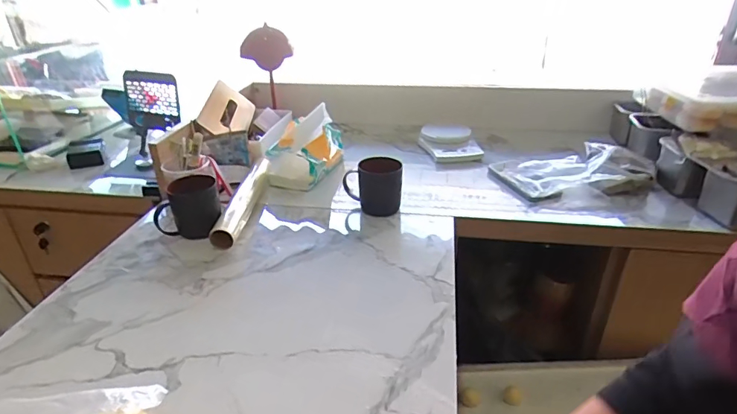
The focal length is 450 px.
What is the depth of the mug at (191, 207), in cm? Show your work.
Opposite edges: (153, 213), (221, 213)
Physical size ≈ 12.0 cm
Size in pixels = 221 − 153 = 68 px
Distance from the camera = focal length × physical size / size in pixels = 450 × 12.0 / 68 = 79.4 cm
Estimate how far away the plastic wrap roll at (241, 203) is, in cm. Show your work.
Opposite edges: (267, 160), (214, 247)
Physical size ≈ 20.2 cm
Size in pixels = √((267 − 214)² + (247 − 160)²) = 102 px
Distance from the camera = focal length × physical size / size in pixels = 450 × 20.2 / 102 = 89.1 cm
